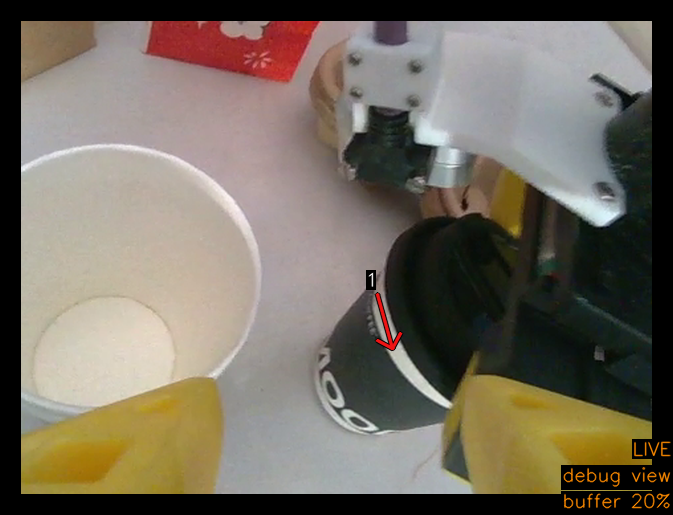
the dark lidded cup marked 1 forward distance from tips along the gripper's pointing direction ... 8.4 centimeters
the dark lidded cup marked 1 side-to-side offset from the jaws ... 2.0 centimeters to the right
